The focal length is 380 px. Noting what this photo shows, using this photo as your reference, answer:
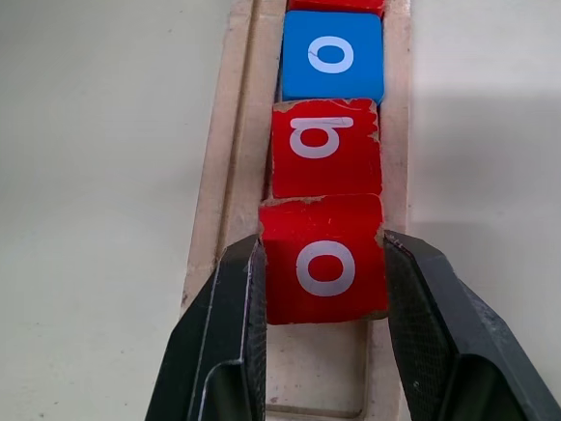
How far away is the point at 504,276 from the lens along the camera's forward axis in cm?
10.8

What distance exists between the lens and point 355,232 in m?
0.094

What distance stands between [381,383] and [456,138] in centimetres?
7.6

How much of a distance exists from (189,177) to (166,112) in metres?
0.024

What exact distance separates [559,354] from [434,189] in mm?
56

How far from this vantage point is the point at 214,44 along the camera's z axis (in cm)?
12.8

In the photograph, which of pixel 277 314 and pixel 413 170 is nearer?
pixel 277 314

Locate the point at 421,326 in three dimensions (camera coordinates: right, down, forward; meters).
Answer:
(0.025, 0.021, 0.068)

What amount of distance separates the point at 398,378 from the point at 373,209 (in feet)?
0.150

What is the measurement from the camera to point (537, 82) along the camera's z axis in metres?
0.123

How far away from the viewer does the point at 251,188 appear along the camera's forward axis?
11.3 cm

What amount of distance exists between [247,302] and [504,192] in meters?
0.089

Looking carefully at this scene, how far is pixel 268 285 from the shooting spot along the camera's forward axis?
0.093 m

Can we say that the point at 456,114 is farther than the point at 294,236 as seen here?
Yes

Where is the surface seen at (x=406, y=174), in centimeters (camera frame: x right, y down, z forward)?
(3.7, -1.1, 11.2)

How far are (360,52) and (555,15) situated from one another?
7.3 cm

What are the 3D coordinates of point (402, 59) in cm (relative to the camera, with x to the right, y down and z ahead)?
(3.9, -4.9, 12.2)

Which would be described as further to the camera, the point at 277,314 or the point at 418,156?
the point at 418,156

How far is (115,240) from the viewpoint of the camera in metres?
0.114

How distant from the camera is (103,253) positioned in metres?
0.114

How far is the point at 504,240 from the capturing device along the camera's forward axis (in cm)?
11.0
